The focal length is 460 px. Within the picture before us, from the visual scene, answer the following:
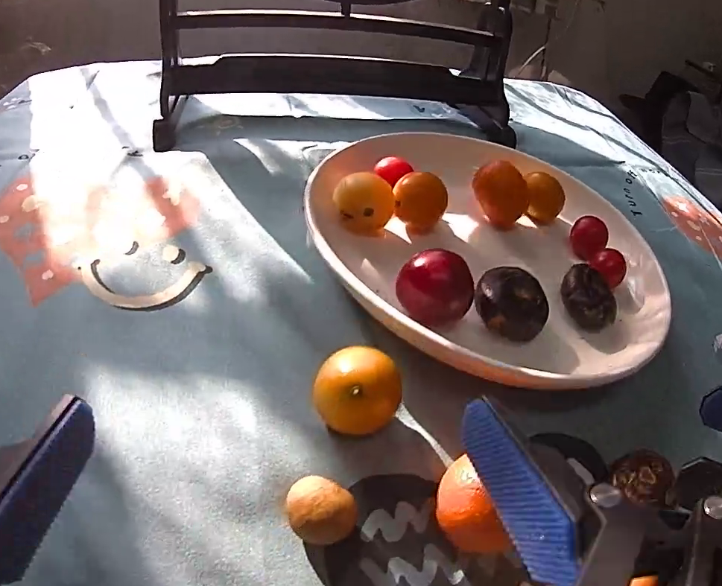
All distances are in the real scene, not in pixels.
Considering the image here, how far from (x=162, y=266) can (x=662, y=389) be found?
0.320 meters

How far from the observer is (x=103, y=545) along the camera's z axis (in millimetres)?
135

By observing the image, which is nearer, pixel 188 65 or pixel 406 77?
pixel 188 65

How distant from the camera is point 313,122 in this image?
42.5cm

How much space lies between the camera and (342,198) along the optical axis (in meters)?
0.276

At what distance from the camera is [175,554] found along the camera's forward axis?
142 millimetres

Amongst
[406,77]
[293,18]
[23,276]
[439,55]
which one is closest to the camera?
[23,276]

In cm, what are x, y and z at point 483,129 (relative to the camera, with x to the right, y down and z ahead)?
(14.3, -17.9, 48.1)

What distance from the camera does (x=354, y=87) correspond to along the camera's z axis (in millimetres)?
439

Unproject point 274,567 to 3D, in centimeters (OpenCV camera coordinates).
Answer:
(-2.8, 10.4, 14.8)

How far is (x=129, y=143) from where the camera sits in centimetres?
35.0

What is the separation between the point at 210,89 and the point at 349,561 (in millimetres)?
418

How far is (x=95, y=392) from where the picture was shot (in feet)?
0.593

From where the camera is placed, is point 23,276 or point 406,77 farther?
point 406,77

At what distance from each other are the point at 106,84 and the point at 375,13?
27.73 inches

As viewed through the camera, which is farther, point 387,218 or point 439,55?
point 439,55

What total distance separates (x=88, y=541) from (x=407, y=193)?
259 mm

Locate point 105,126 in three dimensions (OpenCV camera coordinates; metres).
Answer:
(-0.242, -0.162, 0.371)

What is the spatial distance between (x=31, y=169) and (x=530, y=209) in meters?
0.401

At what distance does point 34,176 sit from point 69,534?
280 millimetres

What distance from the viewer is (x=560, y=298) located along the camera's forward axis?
0.919 ft

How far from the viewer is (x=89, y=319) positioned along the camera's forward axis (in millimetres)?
209

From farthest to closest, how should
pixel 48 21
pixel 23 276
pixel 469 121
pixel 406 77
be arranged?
pixel 48 21 → pixel 469 121 → pixel 406 77 → pixel 23 276
